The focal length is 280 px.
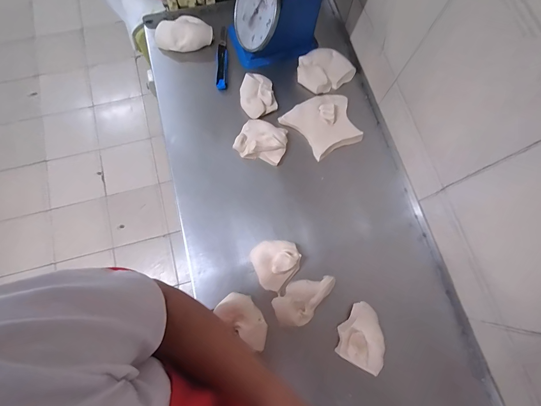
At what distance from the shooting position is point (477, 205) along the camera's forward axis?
0.552 m

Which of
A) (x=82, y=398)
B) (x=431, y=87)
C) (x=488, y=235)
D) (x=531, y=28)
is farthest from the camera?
(x=431, y=87)

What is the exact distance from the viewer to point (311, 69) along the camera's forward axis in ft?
2.715

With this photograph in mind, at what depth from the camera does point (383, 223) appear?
75.9 cm

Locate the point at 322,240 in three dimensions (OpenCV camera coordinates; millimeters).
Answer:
(140, 101, 752)

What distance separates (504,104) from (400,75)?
0.912 feet

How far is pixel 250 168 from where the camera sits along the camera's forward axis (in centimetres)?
76.6

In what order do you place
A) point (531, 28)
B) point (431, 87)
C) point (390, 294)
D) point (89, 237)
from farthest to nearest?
point (89, 237), point (390, 294), point (431, 87), point (531, 28)

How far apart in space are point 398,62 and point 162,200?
129.9cm

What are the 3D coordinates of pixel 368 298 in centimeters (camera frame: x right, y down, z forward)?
(25.4, 24.7, 72.7)

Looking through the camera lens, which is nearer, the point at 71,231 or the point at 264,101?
the point at 264,101

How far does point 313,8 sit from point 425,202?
0.585 meters

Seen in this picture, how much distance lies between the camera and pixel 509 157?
0.468 m

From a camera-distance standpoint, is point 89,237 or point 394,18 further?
point 89,237

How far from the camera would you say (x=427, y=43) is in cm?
58.0

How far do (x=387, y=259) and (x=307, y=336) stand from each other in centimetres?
28.8

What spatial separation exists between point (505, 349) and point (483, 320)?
0.195ft

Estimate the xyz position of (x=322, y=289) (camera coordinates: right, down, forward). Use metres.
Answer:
(0.121, 0.200, 0.650)

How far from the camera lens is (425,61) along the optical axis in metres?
0.604

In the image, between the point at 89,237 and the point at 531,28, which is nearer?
the point at 531,28

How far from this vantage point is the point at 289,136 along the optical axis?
77.7cm

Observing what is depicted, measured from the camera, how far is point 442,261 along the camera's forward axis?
27.52 inches

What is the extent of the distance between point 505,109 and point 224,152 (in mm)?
601
